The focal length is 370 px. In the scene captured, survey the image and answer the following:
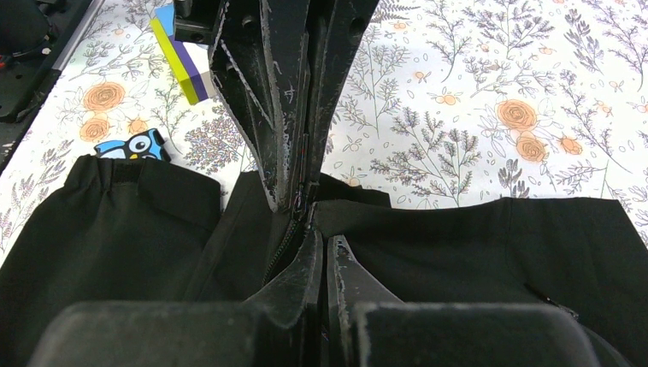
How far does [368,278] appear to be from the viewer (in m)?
0.095

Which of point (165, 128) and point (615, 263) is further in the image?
point (165, 128)

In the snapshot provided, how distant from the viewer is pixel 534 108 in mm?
363

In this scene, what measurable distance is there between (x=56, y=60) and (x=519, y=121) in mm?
476

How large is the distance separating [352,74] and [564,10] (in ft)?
0.922

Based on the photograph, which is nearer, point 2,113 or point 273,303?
point 273,303

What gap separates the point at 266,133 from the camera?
0.167 metres

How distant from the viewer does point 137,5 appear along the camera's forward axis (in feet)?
1.435

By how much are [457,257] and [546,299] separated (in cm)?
6.4

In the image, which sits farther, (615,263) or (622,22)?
(622,22)

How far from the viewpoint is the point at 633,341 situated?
22.9 cm

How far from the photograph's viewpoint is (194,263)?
256mm

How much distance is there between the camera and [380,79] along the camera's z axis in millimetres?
380

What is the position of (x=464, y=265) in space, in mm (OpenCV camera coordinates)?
(97, 57, 252)

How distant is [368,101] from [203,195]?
0.181 metres

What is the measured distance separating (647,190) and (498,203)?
0.512 feet

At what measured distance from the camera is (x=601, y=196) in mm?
313

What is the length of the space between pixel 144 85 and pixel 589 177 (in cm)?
42.8

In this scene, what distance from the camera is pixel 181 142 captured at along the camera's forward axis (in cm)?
33.8

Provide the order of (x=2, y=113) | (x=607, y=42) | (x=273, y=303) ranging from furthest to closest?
1. (x=607, y=42)
2. (x=2, y=113)
3. (x=273, y=303)

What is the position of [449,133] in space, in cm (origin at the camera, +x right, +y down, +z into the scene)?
(11.7, -4.7, 34.6)

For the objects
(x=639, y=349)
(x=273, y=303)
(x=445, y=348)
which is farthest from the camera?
(x=639, y=349)

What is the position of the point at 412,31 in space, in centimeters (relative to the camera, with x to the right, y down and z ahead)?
(10.0, -17.1, 41.9)
